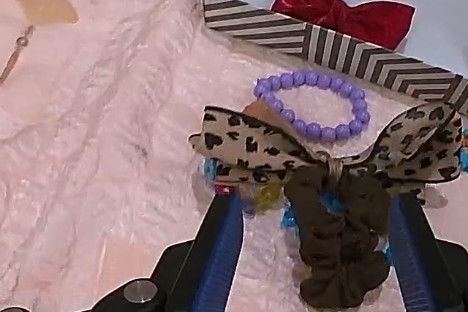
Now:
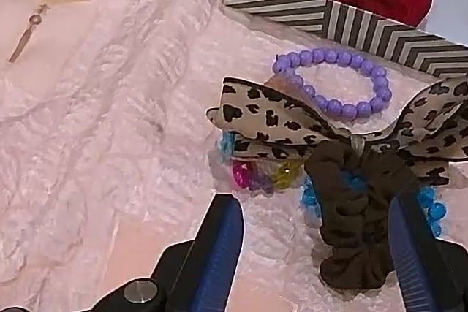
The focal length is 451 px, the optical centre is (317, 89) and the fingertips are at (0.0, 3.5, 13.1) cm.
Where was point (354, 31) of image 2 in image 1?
[333, 53]
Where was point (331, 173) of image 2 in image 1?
[310, 197]
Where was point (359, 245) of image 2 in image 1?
[337, 266]
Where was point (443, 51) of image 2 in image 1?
[421, 73]
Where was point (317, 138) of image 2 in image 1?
[296, 163]
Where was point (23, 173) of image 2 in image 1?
[12, 196]
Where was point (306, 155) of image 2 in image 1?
[286, 179]
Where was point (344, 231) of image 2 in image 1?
[321, 254]
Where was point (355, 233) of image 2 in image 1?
[332, 255]
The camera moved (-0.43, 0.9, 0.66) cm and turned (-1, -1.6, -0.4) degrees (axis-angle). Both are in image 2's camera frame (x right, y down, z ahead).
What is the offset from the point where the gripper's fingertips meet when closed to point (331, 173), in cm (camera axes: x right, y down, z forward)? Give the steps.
In image 1: (310, 197)
Lens distortion: small
Without the rotation = (310, 197) rotated by (1, 1.6, 0.4) degrees = (322, 189)
Shift in y = 189 - 173 = 16 px
Pixels from centre = 189 - 89 = 100 px
Depth = (focal length * move down - pixels from centre * move ahead) / shift = (451 * 0.9 - 100 * 0.66) / 16 = (405.9 - 66) / 16 = 339.9 / 16 = 21.2 cm
Right of the camera = (x - centre x) * depth / focal length = (331 - 317) * 21.2 / 451 = 0.7 cm
Down from the camera = (y - centre y) * depth / focal length = (173 - 89) * 21.2 / 451 = 3.9 cm
From the fingertips = (right, down, depth) - fingertips = (0.7, 3.9, 21.2) - (0.0, 3.5, 13.1) = (0.7, 0.4, 8.1) cm
Would the fingertips close on that exact spot? no
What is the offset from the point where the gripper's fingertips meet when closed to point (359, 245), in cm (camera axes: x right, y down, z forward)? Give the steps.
In image 1: (337, 266)
Lens distortion: too large to triangulate
Estimated depth ~ 19.1 cm
Right of the camera ~ 1.9 cm
Down from the camera ~ 6.9 cm
From the fingertips = (right, down, depth) - fingertips = (1.9, 6.9, 19.1) - (0.0, 3.5, 13.1) = (1.9, 3.4, 6.0) cm
Would the fingertips close on that exact spot? no
